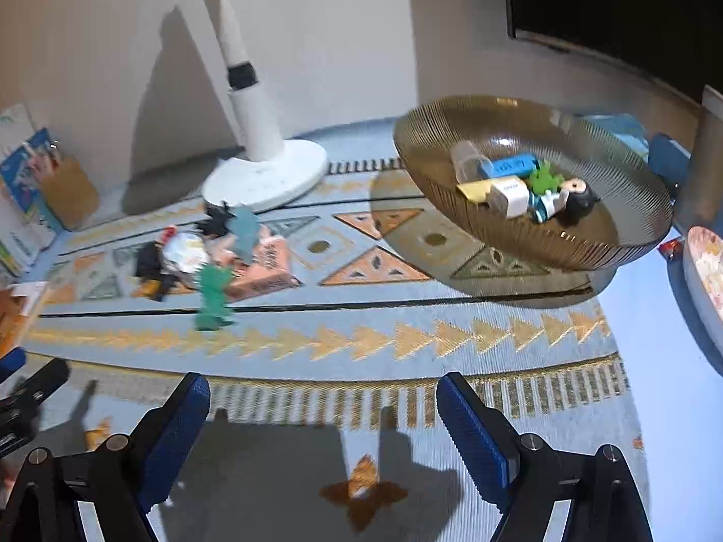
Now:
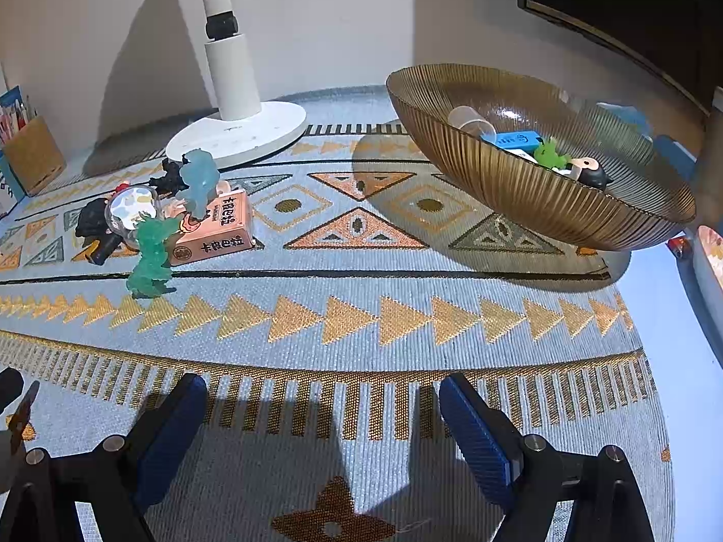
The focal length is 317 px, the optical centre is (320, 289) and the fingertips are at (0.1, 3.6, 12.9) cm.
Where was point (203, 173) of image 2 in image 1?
[248, 228]
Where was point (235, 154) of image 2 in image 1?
[268, 199]
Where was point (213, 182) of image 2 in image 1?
[256, 231]
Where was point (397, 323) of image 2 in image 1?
[408, 343]
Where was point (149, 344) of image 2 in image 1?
[217, 367]
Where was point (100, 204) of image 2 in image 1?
[152, 248]
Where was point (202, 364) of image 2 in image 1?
[262, 380]
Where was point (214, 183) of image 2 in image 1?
[256, 232]
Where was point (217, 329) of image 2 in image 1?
[271, 353]
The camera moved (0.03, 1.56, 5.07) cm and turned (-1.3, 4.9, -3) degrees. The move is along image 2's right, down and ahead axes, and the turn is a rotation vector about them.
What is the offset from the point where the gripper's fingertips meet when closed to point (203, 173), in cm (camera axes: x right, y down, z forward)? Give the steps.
Match in image 1: (248, 228)
Lens distortion: too large to triangulate
Depth by eye ≈ 18.3 cm
Right of the camera ≈ -7.5 cm
Down from the camera ≈ -7.4 cm
From the fingertips = (right, down, depth) - fingertips = (-7.5, -7.4, 18.3) - (0.1, 3.6, 12.9) = (-7.6, -11.0, 5.4) cm
Between the fingers? no
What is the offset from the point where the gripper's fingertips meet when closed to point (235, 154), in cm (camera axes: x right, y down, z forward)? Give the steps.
Match in image 1: (268, 199)
Lens distortion: too large to triangulate
Depth by eye ≈ 25.1 cm
Right of the camera ≈ -7.4 cm
Down from the camera ≈ -11.8 cm
From the fingertips = (right, down, depth) - fingertips = (-7.4, -11.8, 25.1) - (0.1, 3.6, 12.9) = (-7.5, -15.4, 12.2) cm
Between the fingers? no
